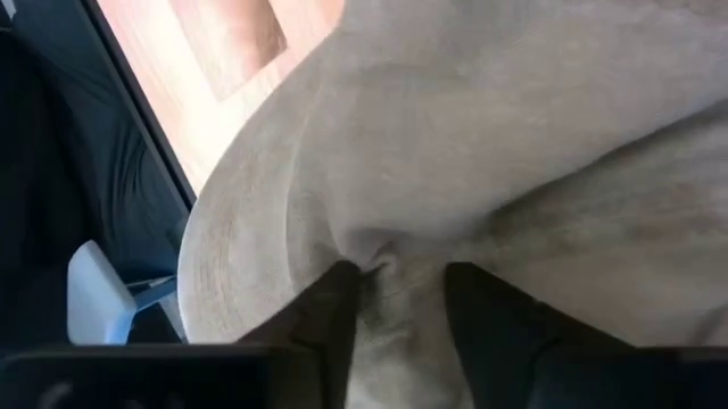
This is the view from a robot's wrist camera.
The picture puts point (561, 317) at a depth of 68 mm.
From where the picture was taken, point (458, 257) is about 100 mm away.
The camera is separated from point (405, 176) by 94 mm.
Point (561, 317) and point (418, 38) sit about 71 mm from each other.
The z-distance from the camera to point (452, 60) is 89 mm.
